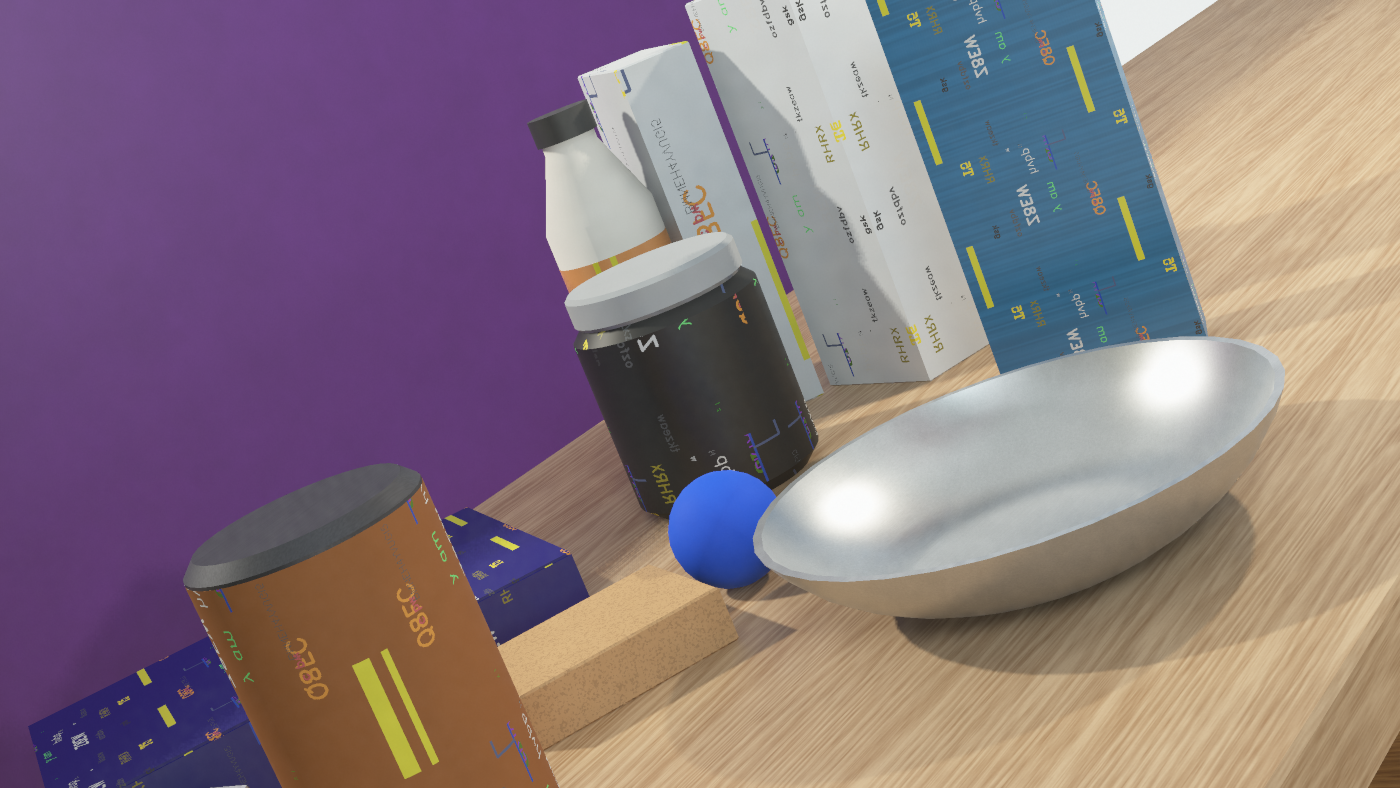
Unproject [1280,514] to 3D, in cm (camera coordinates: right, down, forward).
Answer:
(17.4, 3.6, 55.0)

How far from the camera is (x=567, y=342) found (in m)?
1.353

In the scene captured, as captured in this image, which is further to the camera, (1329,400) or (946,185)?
(946,185)

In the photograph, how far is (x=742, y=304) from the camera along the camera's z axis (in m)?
0.756

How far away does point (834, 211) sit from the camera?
830 millimetres

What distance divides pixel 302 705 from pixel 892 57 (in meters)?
0.377

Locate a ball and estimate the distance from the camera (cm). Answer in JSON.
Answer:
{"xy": [719, 528], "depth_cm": 64.7}

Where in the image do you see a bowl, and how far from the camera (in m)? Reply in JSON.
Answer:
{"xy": [1026, 480], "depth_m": 0.642}

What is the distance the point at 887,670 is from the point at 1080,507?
3.88 inches

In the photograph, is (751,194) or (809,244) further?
(751,194)

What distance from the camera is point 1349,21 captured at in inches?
51.06

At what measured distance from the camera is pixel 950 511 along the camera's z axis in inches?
25.19

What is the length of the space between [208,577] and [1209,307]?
0.472m

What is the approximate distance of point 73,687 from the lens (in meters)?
1.032

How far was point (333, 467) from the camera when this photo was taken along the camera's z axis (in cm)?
118.3

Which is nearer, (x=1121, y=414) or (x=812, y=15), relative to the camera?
(x=1121, y=414)

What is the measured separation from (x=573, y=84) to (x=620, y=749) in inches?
35.22

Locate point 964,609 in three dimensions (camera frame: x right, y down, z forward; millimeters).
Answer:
(76, 62, 531)

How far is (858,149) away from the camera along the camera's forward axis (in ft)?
2.659
